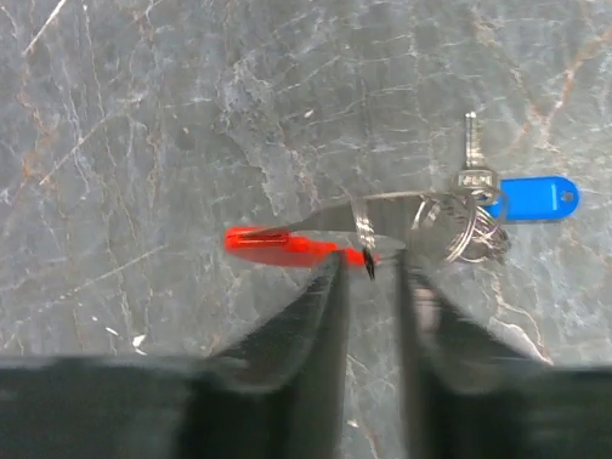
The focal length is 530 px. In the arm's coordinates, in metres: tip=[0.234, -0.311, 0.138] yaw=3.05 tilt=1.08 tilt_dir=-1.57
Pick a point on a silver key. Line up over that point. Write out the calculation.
Silver key: pixel (477, 177)
Going straight down, the gripper lands at: (418, 279)
Error right in the image ≈ 0.033 m
Error up in the image ≈ 0.050 m
Image right, in the arm's axes = (cos(yaw), sin(yaw)) = (cos(3.05), sin(3.05)) = (-0.996, 0.091)
Image up, in the arm's axes = (-sin(yaw), cos(yaw)) = (-0.091, -0.996)
Move = error right · image right + error up · image up = 0.033 · (-0.996, 0.091) + 0.050 · (-0.091, -0.996) = (-0.037, -0.047) m
Goal = tip + move = (0.234, -0.311) + (-0.037, -0.047) = (0.197, -0.358) m
Length of the move = √((-0.037)² + (-0.047)²) = 0.060 m
Already lined up (within 0.02 m)? 0.060 ≥ 0.02, so no
